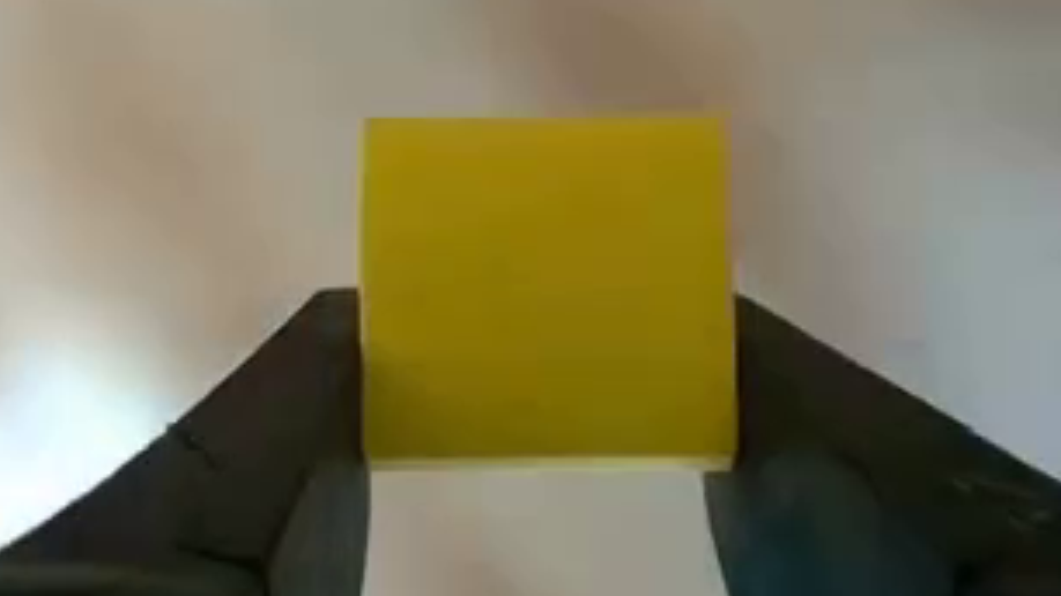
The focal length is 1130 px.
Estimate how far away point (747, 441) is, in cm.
8.7
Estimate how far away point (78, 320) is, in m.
0.172
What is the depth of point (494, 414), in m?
0.086
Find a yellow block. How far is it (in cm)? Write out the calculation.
Pixel: (546, 275)
Edges: (362, 291), (729, 291)
Size in the image = 729 - 362 = 367 px
Real size ≈ 2.9 cm
Depth = focal length × real size / size in the image = 1130 × 2.9 / 367 = 8.9 cm
